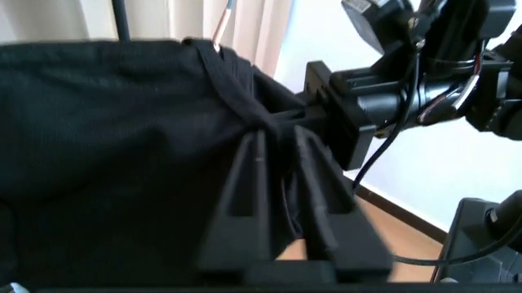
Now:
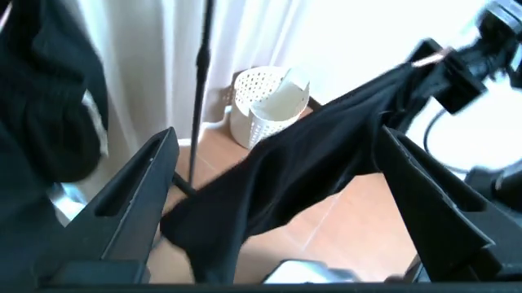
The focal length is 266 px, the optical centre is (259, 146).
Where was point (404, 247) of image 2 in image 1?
out of view
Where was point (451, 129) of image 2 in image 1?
[437, 163]
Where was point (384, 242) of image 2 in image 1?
out of view
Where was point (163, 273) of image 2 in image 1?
out of view
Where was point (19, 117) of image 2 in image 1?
out of view
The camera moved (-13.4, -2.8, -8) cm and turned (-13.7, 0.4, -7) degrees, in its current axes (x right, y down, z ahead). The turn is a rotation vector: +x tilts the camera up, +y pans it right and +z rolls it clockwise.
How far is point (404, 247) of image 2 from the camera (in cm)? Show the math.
Match in image 1: out of view, so can't triangulate
Depth by eye ≈ 136.1 cm
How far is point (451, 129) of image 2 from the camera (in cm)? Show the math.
Match in image 1: (437, 163)
Lens distortion: small
Corrected for the turn = (437, 163) rotated by (13.7, -0.4, 7) degrees = (435, 121)
Parallax in x = 435 - 451 = -16 px
Pixels from centre = 435 - 259 = 176 px
Depth = (focal length · move right - pixels from centre · move ahead) / parallax = (266 · (-13.4) - 176 · (-8)) / (-16) = (-3564.4 - (-1408)) / (-16) = -2156.4 / (-16) = 134.8 cm
